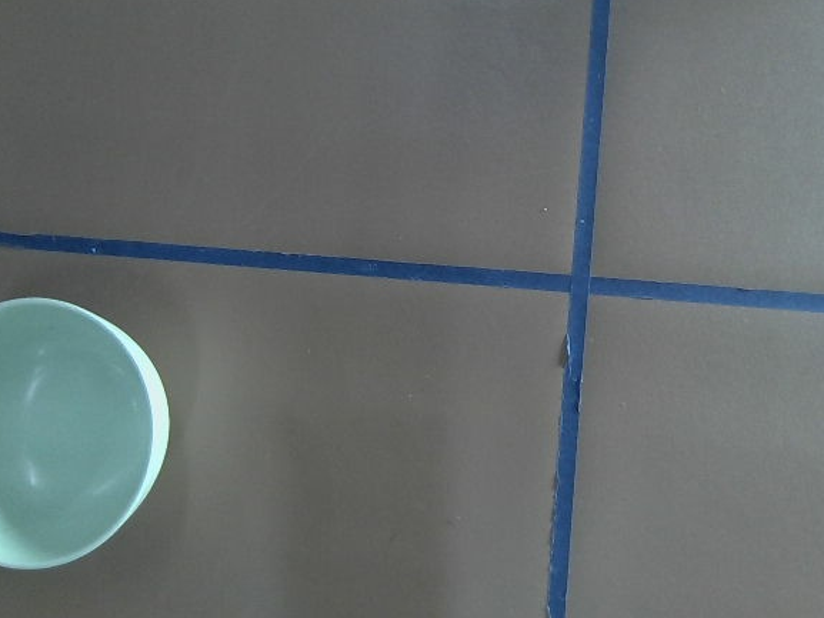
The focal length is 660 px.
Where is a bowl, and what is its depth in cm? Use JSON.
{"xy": [67, 400], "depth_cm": 38.7}
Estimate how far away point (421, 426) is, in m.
0.374
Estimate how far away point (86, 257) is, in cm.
40.0
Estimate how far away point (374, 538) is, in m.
0.371
